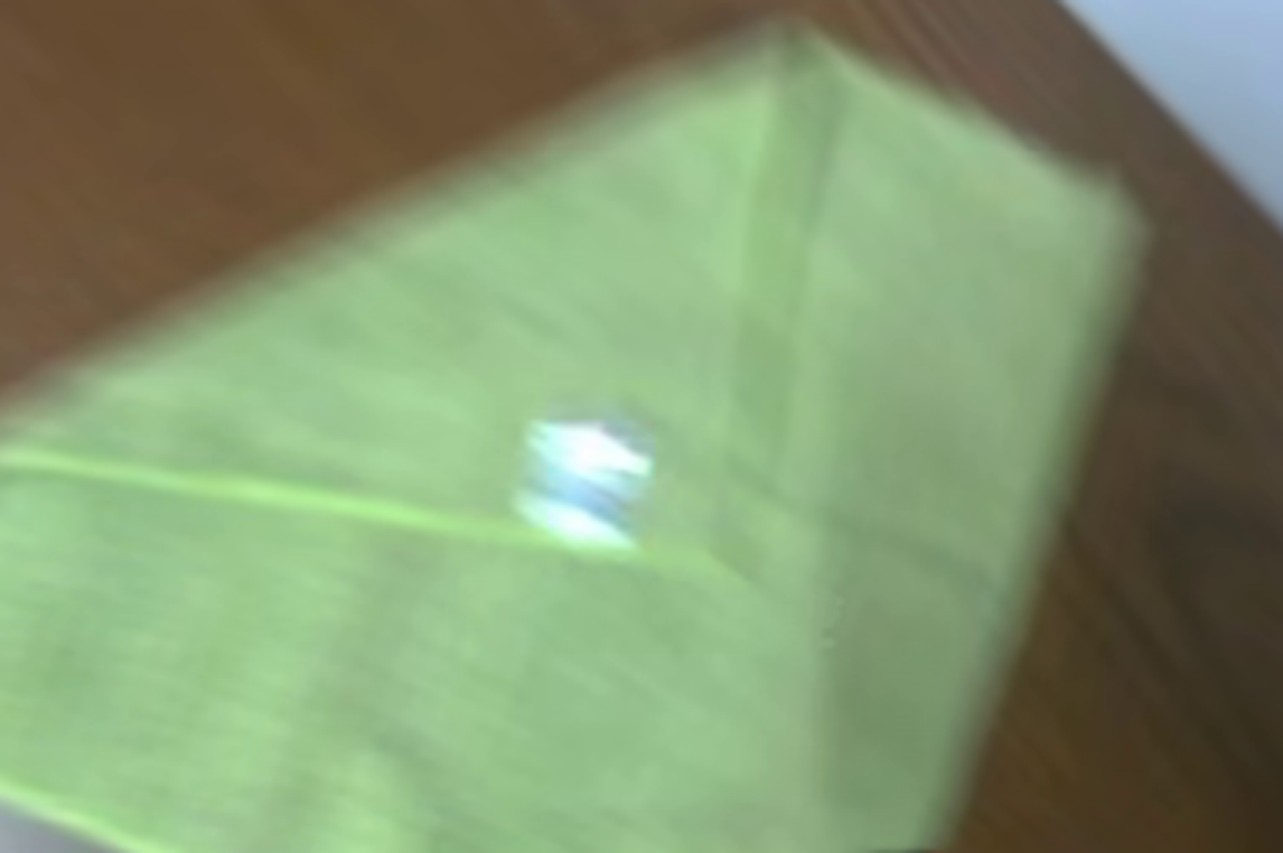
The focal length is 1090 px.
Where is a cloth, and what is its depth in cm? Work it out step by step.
Pixel: (542, 753)
Endpoints: (151, 323), (1008, 648)
Span in pixels = sqrt((1008 - 151)^2 + (648 - 323)^2) = 917 px
Physical span ≈ 27.0 cm
Depth = focal length * physical span / span in pixels = 1090 * 27.0 / 917 = 32.1 cm
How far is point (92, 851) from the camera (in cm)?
28.7
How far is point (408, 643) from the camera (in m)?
0.306
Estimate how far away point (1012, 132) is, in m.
0.354
